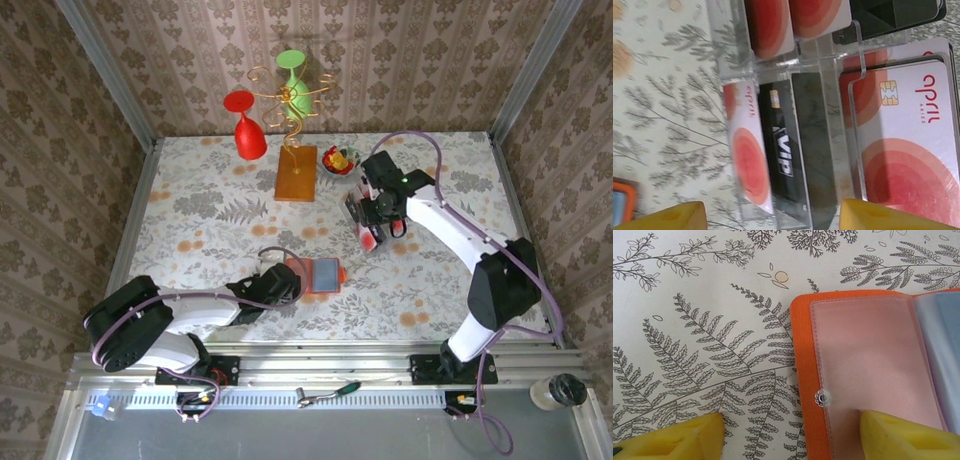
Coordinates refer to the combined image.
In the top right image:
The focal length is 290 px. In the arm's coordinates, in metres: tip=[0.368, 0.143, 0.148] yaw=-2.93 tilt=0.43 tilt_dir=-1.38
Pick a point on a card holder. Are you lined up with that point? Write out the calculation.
Card holder: pixel (810, 58)
Where the gripper would land: (770, 158)
Gap right in the picture ≈ 0.022 m
Gap up in the picture ≈ 0.059 m
Picture right, in the arm's axes = (cos(yaw), sin(yaw)) = (cos(-2.93), sin(-2.93)) = (-0.978, -0.210)
Picture up, in the arm's axes = (-sin(yaw), cos(yaw)) = (0.210, -0.978)
Move = gap right * picture right + gap up * picture up = 0.022 * (-0.978, -0.210) + 0.059 * (0.210, -0.978) = (-0.009, -0.062) m
Goal = tip + move = (0.368, 0.143) + (-0.009, -0.062) = (0.359, 0.081) m
Distance to move = sqrt((-0.009)^2 + (-0.062)^2) = 0.063 m
Lined up (within 0.02 m)? 0.063 >= 0.02, so no
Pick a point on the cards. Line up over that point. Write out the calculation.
Cards: pixel (909, 141)
Where the gripper would land: (770, 158)
Gap right in the picture ≈ 0.060 m
Gap up in the picture ≈ 0.018 m
Picture right, in the arm's axes = (cos(yaw), sin(yaw)) = (cos(-2.93), sin(-2.93)) = (-0.978, -0.210)
Picture up, in the arm's axes = (-sin(yaw), cos(yaw)) = (0.210, -0.978)
Move = gap right * picture right + gap up * picture up = 0.060 * (-0.978, -0.210) + 0.018 * (0.210, -0.978) = (-0.055, -0.030) m
Goal = tip + move = (0.368, 0.143) + (-0.055, -0.030) = (0.313, 0.113) m
Distance to move = sqrt((-0.055)^2 + (-0.030)^2) = 0.063 m
Lined up to begin with (within 0.02 m)? 0.063 >= 0.02, so no
